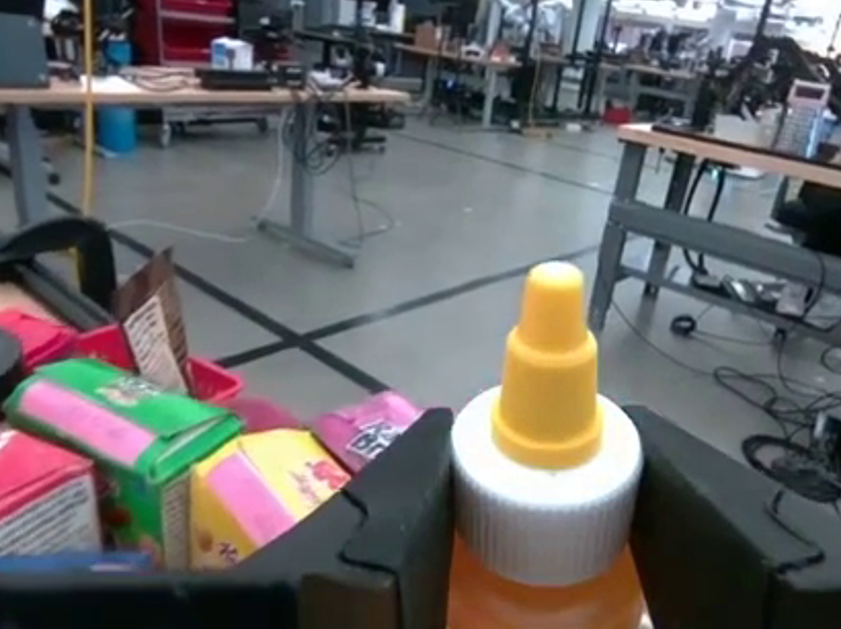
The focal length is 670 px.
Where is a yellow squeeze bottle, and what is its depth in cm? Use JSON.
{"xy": [544, 603], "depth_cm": 8.9}
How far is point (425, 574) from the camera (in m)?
0.075
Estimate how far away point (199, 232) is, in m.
2.481
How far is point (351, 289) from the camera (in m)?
2.238
